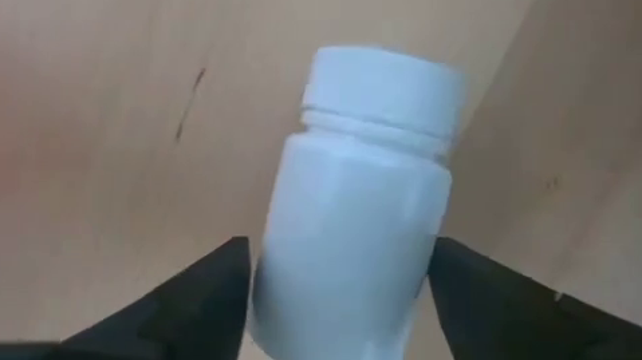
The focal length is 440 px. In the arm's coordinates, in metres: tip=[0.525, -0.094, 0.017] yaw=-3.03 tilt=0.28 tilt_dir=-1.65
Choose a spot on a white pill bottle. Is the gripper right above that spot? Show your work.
White pill bottle: pixel (357, 210)
Where the gripper would land: (338, 270)
Error right in the image ≈ 0.000 m
Error up in the image ≈ 0.018 m
Image right, in the arm's axes = (cos(yaw), sin(yaw)) = (cos(-3.03), sin(-3.03)) = (-0.994, -0.111)
Image up, in the arm's axes = (-sin(yaw), cos(yaw)) = (0.111, -0.994)
Move = error right * image right + error up * image up = 0.000 * (-0.994, -0.111) + 0.018 * (0.111, -0.994) = (0.002, -0.018) m
Target = tip + move = (0.525, -0.094) + (0.002, -0.018) = (0.527, -0.112) m
Distance to move = sqrt(0.002^2 + (-0.018)^2) = 0.018 m
Lined up (within 0.02 m)? 0.018 < 0.02, so yes
